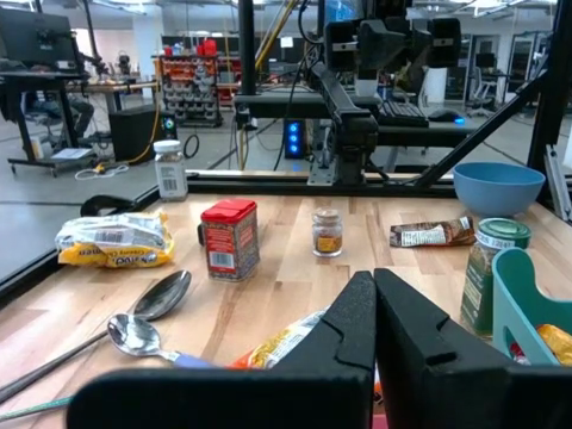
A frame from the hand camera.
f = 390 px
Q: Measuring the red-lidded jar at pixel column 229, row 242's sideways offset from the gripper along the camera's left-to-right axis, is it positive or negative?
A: negative
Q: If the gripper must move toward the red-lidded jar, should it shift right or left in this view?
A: left
